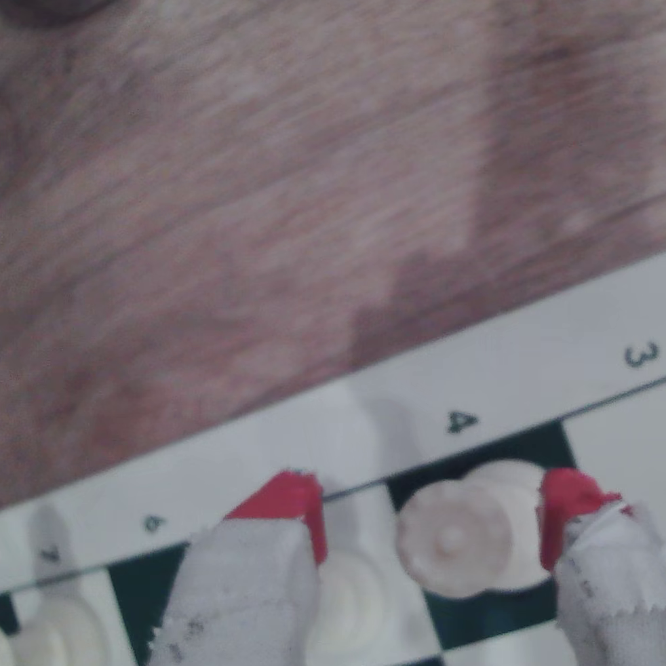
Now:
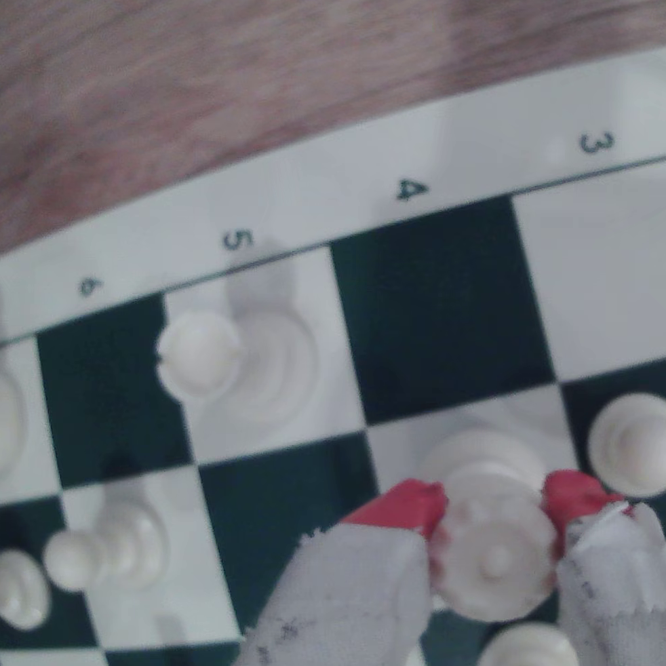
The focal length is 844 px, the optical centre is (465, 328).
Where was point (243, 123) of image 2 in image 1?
[285, 358]
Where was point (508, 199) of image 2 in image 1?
[559, 423]
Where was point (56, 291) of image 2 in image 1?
[121, 526]
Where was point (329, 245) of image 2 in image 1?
[386, 483]
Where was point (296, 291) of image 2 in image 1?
[359, 529]
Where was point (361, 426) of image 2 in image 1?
[438, 651]
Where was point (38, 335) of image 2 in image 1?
[109, 568]
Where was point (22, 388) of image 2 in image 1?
[99, 616]
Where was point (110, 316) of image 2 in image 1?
[178, 553]
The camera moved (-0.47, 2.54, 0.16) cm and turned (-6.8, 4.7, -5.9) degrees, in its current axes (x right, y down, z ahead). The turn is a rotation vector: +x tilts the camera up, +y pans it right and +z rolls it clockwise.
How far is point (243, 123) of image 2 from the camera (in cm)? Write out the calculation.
In image 1: (285, 358)
Lens distortion: too large to triangulate
Estimated depth ≈ 17.2 cm
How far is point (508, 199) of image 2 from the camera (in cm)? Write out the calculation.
In image 1: (559, 423)
Lens distortion: small
With the camera's turn undone = (559, 423) rotated by (6.8, -4.7, 5.9) degrees = (484, 328)
Shift in y = 328 − 199 = 129 px
Pixels from centre = 328 − 328 = 0 px
Depth = (focal length × move down − pixels from centre × move ahead) ÷ shift = (844 × 2.54 − 0 × 0.16) ÷ 129 = (2143.76 − 0) ÷ 129 = 2143.76 ÷ 129 = 16.6 cm
